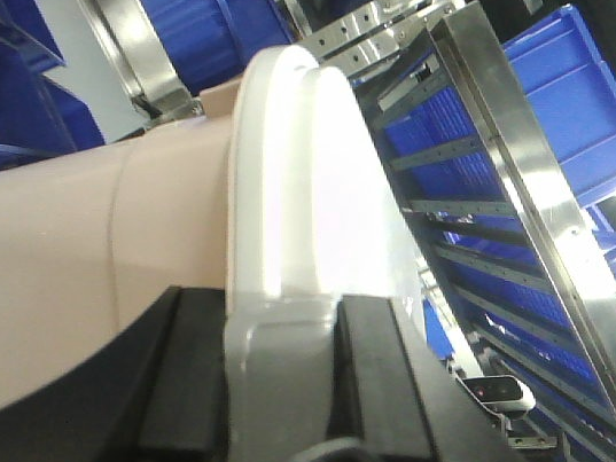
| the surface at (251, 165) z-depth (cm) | 11.4 |
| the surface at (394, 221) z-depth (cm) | 20.8 |
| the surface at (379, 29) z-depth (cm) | 107.6 |
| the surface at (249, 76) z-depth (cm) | 13.3 |
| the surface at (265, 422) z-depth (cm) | 8.7 |
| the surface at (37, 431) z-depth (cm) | 6.6 |
